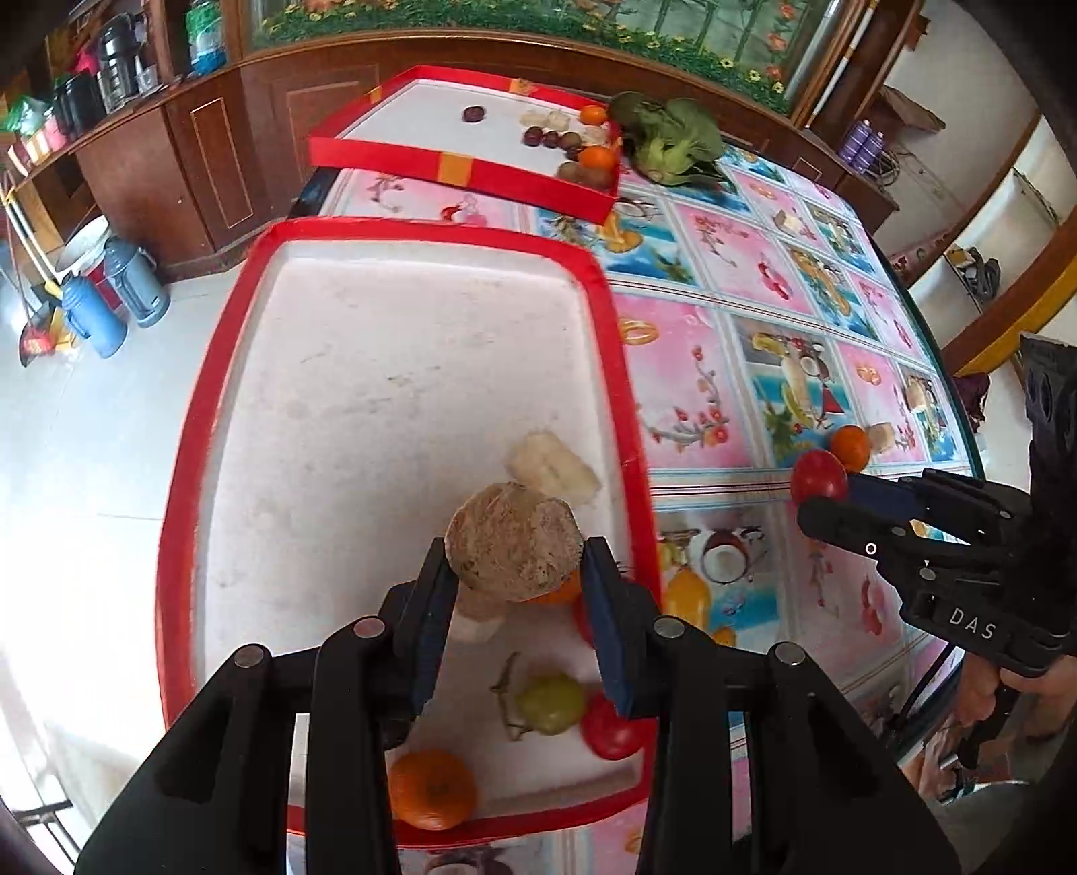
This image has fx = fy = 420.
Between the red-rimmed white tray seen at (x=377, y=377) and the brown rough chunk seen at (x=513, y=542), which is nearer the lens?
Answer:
the brown rough chunk
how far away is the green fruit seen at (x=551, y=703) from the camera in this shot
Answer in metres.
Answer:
0.137 m
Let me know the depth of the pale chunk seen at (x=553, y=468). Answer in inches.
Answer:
6.7 in
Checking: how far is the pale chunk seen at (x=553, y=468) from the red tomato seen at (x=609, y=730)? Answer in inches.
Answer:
4.4 in
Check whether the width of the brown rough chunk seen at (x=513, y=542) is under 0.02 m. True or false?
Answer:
false
